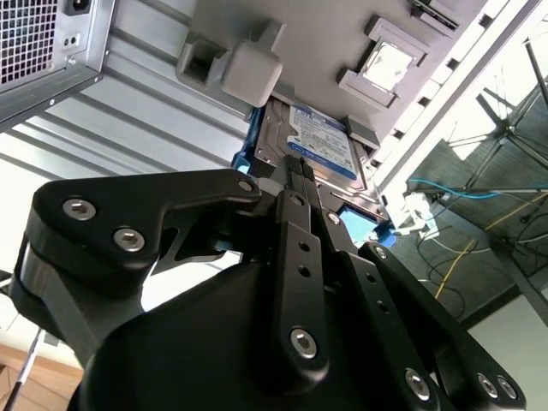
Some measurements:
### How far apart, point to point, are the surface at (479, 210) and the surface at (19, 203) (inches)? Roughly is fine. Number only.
58

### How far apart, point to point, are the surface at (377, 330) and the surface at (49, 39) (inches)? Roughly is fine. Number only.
12

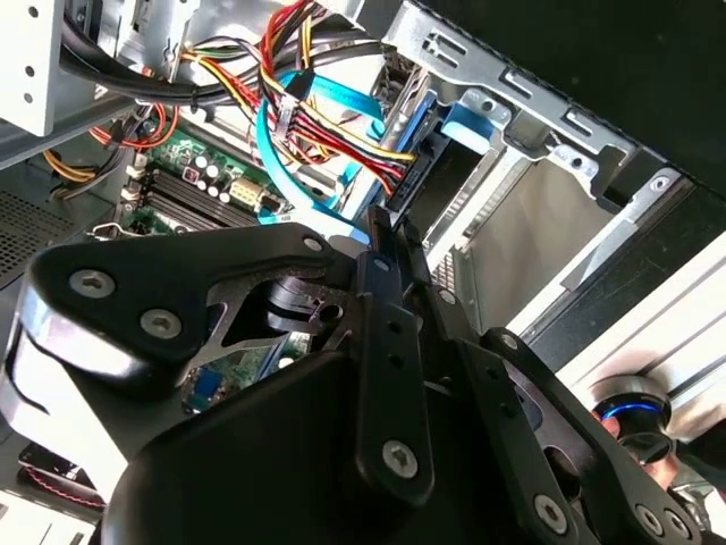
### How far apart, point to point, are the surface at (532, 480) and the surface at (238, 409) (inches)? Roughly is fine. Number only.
2

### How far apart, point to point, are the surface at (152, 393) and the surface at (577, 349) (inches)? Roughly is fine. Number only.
6

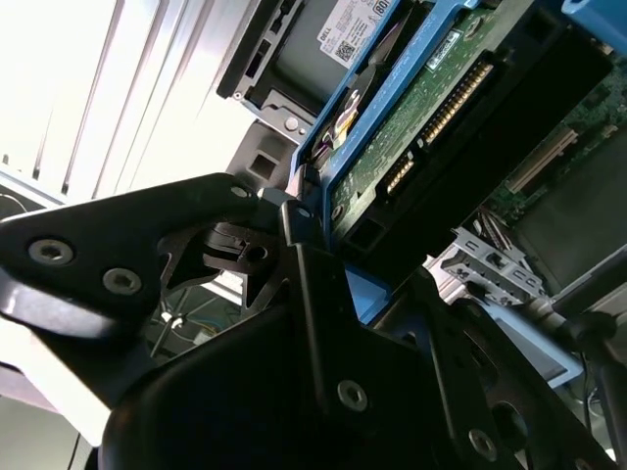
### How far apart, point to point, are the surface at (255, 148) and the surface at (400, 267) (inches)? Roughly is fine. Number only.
15

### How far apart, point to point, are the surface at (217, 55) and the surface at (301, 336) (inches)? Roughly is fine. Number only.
16

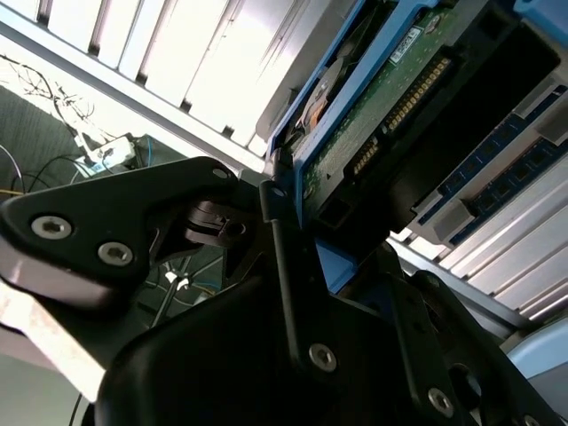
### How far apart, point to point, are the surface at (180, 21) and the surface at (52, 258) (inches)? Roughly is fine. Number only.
10

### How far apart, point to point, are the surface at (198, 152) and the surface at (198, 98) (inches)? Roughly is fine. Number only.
2

